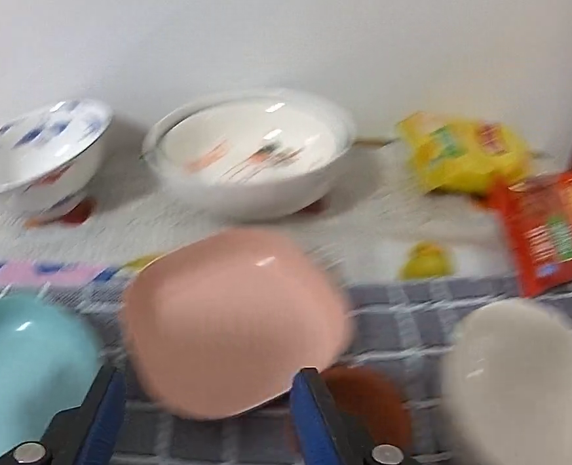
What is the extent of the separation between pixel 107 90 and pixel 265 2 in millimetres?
215

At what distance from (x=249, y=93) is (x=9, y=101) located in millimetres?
314

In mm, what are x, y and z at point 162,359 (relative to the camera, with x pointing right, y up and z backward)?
(-82, -86, -254)

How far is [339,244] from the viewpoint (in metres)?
0.353

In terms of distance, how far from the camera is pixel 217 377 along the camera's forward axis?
0.823 feet

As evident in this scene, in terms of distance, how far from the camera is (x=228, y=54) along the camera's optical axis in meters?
0.432

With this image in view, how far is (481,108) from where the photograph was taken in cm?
49.5

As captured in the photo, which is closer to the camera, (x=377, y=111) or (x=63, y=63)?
(x=63, y=63)

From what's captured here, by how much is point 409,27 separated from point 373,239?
0.879ft

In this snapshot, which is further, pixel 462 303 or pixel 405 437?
pixel 462 303

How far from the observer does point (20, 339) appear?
9.96 inches

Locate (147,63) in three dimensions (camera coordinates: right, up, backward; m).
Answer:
(-0.154, 0.203, -0.425)

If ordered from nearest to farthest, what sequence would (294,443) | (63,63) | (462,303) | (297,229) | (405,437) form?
(405,437), (294,443), (462,303), (297,229), (63,63)

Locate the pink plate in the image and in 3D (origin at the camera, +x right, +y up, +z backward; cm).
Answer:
[234,322], at (-3.7, -6.5, -28.6)

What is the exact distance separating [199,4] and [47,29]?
0.598ft

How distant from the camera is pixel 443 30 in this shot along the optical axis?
0.426m

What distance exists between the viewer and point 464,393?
0.200 metres

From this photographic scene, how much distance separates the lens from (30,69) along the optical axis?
400mm
